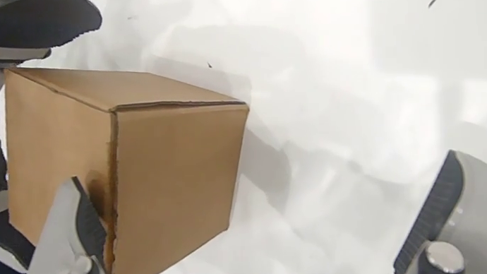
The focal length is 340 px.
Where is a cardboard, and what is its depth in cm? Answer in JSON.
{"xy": [152, 146], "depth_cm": 12.2}
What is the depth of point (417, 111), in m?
0.131
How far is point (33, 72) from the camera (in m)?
0.137
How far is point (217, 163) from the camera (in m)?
0.161
